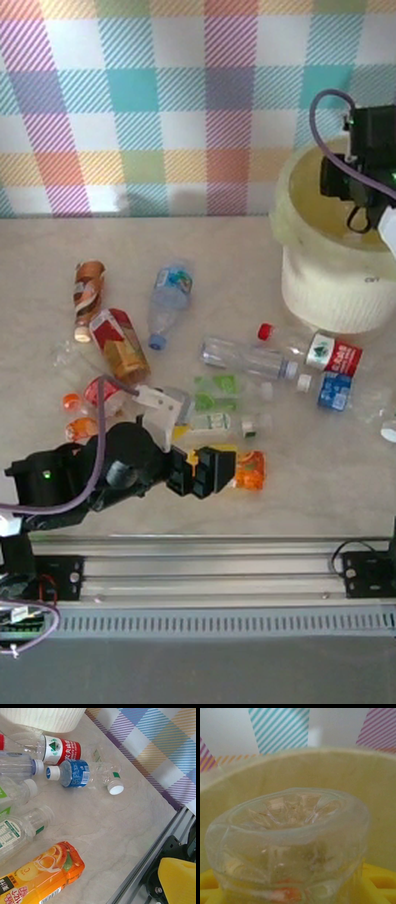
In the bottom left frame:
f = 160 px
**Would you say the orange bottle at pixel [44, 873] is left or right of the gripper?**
Left.

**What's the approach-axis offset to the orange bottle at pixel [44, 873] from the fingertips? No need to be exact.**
About 8 centimeters.

